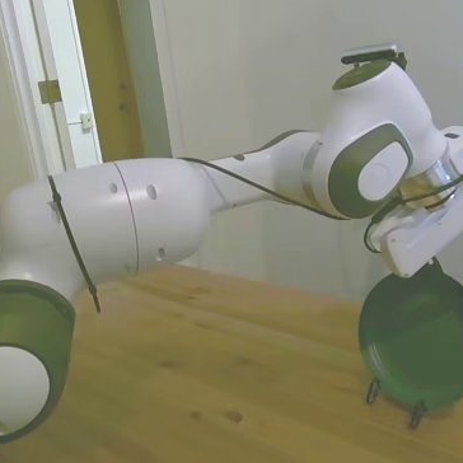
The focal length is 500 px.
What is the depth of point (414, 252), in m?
0.624
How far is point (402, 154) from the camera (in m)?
0.532
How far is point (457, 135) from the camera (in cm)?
61.4
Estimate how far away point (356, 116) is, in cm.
53.4
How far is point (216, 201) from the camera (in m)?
0.583
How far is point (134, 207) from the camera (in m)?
0.429
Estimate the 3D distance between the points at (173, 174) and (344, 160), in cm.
18.2
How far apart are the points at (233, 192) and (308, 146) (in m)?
0.102
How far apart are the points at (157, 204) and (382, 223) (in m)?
0.317
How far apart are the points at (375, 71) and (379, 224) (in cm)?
18.9
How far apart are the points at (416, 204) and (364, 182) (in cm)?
11.7
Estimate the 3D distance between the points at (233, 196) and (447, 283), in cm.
31.0
